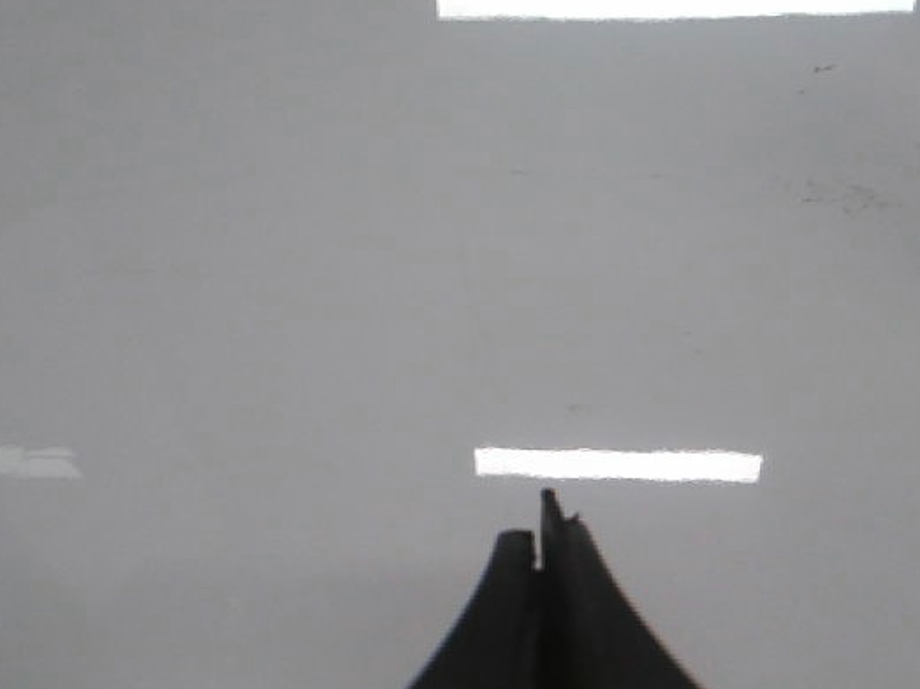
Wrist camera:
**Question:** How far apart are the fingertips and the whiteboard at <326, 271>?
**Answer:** About 25.8 centimeters

